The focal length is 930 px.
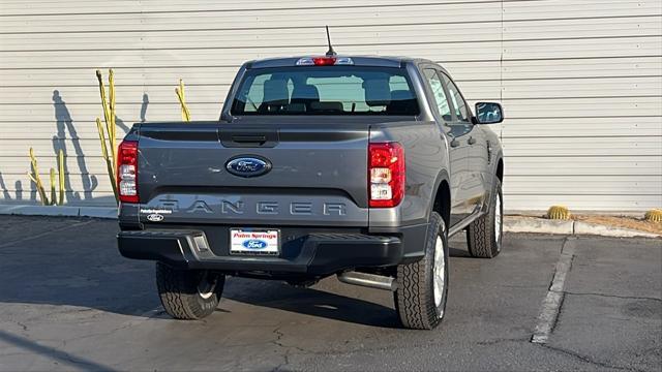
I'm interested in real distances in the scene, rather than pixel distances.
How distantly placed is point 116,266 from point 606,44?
6.84m

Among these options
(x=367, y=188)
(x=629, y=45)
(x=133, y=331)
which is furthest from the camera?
(x=629, y=45)

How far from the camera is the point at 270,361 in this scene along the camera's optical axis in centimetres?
572

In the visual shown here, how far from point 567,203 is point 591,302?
502 centimetres

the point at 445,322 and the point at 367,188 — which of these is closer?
the point at 367,188

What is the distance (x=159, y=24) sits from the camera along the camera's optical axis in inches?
528

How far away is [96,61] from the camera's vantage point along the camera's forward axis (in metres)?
13.6

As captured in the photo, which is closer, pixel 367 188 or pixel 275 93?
pixel 367 188

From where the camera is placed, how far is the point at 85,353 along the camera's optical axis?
5.93 m

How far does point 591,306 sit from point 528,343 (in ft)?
4.46

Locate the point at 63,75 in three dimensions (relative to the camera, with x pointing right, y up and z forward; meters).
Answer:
(-3.98, 1.64, 13.79)

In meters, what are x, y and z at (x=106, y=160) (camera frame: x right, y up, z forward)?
(-3.19, 0.36, 13.12)

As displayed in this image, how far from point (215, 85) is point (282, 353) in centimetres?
791

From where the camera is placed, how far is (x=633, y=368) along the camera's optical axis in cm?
550

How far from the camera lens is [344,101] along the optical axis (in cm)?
727

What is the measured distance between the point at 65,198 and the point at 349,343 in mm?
8831

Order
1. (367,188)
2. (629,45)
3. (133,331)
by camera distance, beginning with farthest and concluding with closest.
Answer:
(629,45) → (133,331) → (367,188)

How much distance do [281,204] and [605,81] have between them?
24.7 ft

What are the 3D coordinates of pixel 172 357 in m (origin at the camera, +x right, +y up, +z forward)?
(-1.00, -1.08, 5.84)

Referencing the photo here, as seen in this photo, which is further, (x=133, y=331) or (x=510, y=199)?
(x=510, y=199)

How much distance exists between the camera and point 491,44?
12305mm

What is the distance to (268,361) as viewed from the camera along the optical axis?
18.8 ft

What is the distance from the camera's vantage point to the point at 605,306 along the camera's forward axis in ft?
23.6
